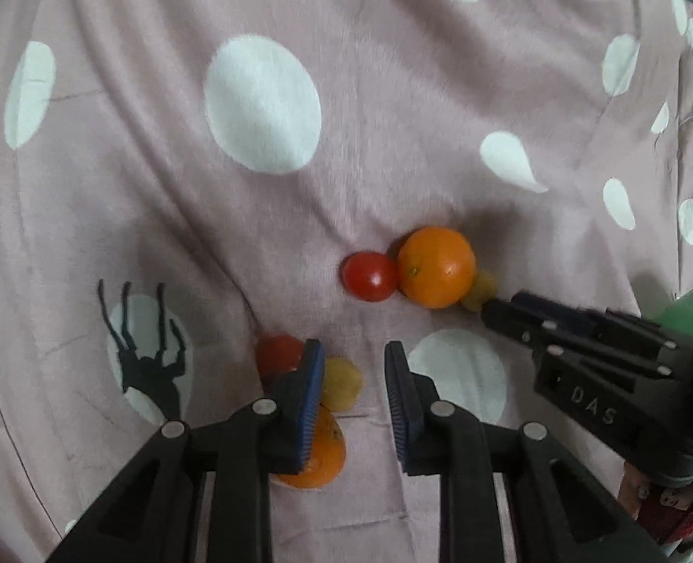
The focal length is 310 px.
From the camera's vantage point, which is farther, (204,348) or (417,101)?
(417,101)

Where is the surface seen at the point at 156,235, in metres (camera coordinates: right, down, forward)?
(-0.084, -0.020, 0.115)

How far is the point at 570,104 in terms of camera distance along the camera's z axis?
18.0cm

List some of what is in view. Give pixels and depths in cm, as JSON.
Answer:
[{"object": "red tomato", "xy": [278, 354], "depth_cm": 14.2}, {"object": "pink polka-dot blanket", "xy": [159, 157], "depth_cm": 11.0}, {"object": "yellow fruit", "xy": [341, 381], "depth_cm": 14.0}]

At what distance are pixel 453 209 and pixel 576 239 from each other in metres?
0.118

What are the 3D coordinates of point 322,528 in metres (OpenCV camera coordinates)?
(-0.014, 0.130, 0.122)

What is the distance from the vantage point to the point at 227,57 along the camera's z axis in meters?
0.105

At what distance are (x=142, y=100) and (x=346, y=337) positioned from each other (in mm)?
161

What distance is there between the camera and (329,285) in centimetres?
17.2

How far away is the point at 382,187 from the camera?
0.530 feet

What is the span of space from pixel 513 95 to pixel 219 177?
21.1 centimetres

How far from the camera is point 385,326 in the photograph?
173mm

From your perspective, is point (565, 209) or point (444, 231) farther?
point (565, 209)

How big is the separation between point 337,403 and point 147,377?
3.67 inches

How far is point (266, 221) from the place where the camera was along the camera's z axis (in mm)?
152

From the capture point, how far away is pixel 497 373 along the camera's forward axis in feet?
0.548

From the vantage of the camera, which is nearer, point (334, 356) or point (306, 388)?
point (306, 388)

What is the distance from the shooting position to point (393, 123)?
16.1cm
